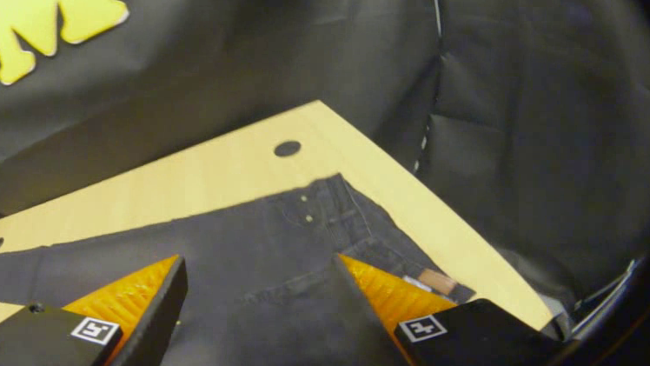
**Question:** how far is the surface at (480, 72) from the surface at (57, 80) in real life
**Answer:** Around 98.8 centimetres.

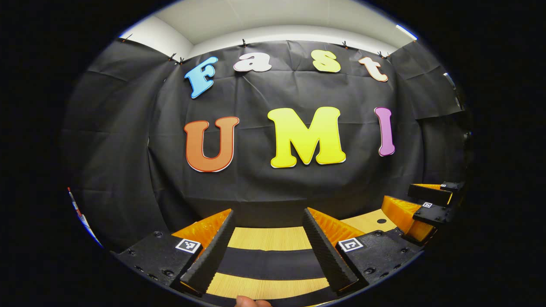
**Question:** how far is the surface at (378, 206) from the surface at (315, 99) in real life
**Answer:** Around 70.7 centimetres.

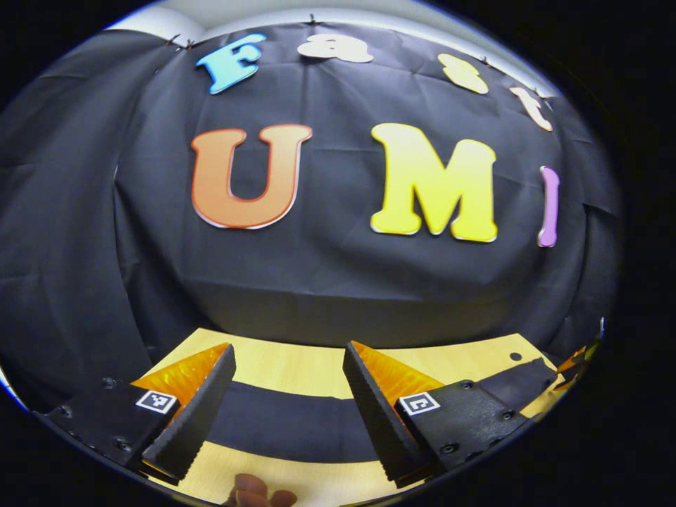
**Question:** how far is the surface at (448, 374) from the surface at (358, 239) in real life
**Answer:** Around 41.9 centimetres.

